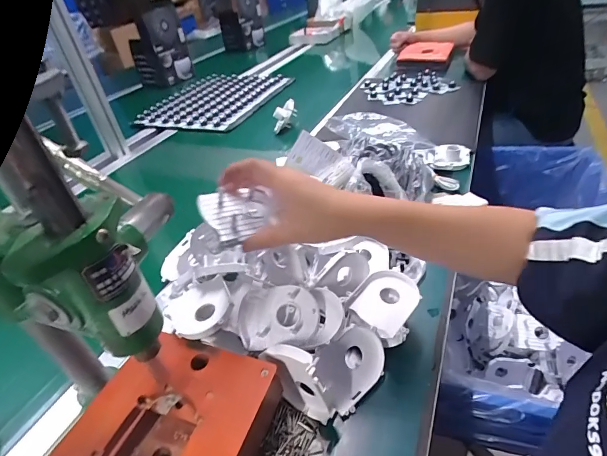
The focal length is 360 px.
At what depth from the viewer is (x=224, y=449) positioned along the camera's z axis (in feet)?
0.99

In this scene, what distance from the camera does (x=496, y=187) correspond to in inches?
43.92

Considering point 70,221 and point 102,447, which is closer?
point 70,221

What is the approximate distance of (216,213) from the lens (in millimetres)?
351

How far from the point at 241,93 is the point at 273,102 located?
11.6 cm

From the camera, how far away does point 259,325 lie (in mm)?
379

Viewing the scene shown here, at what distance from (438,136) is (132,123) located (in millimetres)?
907

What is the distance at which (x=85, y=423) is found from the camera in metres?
0.32

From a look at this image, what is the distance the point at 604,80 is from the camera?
6.343ft

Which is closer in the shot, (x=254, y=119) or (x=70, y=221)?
(x=70, y=221)

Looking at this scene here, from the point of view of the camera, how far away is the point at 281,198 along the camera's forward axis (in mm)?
316

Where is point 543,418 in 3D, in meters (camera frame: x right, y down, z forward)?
(0.324, 0.257, 0.491)

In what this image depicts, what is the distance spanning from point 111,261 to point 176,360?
0.18m

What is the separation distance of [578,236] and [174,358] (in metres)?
0.37

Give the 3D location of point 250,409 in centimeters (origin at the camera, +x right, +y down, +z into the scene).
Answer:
(-4.8, 16.2, 32.6)

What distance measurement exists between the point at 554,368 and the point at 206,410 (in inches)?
25.72

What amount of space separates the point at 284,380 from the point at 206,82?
3.828 feet

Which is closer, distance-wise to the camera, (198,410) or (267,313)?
(198,410)

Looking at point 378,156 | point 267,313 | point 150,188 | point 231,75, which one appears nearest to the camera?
point 267,313

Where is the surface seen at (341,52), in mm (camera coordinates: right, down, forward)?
(175, -810, 1676)

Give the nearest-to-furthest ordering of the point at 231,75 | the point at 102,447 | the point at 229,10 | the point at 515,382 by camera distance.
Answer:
the point at 102,447
the point at 515,382
the point at 231,75
the point at 229,10

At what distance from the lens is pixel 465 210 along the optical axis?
14.51 inches

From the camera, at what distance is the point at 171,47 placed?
129.7cm
